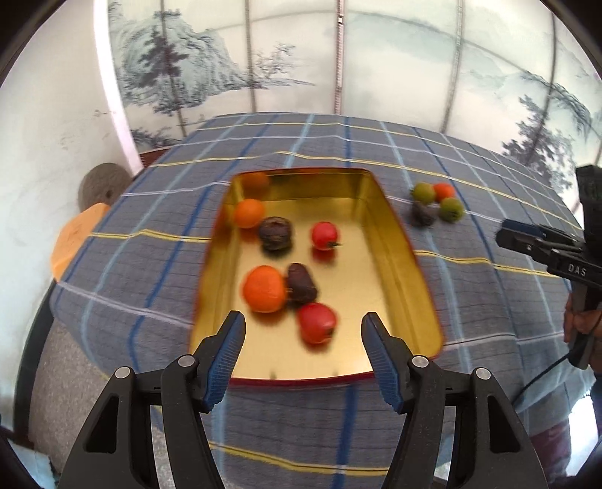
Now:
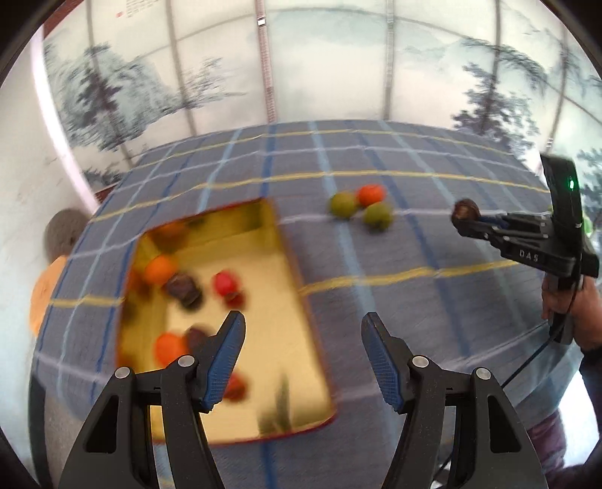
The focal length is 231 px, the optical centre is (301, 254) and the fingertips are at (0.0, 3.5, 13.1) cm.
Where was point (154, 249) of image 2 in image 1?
[242, 194]
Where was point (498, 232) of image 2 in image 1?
[544, 244]
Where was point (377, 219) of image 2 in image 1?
[452, 211]
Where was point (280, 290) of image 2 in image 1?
[370, 252]
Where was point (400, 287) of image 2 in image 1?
[468, 268]
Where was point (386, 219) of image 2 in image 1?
[459, 212]
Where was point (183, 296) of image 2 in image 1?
[275, 239]
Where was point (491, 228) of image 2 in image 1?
[535, 240]
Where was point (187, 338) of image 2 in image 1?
[288, 273]
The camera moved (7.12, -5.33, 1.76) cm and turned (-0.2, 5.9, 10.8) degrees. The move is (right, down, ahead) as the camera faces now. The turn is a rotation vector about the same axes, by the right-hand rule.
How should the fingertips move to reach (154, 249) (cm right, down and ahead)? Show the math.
Same point in image 1: (242, 194)
Lens distortion: too large to triangulate
Depth by eye ≈ 25.4 cm
Right of the camera ≈ -18.9 cm
Down from the camera ≈ -0.6 cm
From the fingertips = (right, down, depth) - fingertips = (-18.9, -0.6, 25.4) - (0.0, 3.5, 13.1) = (-18.9, -4.1, 12.3) cm
If I closed now, would that point be between the fingertips? no
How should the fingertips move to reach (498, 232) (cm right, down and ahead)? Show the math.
Same point in image 1: (544, 244)
Lens distortion: too large to triangulate
Depth by eye ≈ 16.1 cm
Right of the camera ≈ 18.8 cm
Down from the camera ≈ -2.1 cm
From the fingertips = (right, down, depth) - fingertips = (18.8, -2.1, 16.1) - (0.0, 3.5, 13.1) = (18.8, -5.6, 3.0) cm
If I closed now, would that point be between the fingertips? no
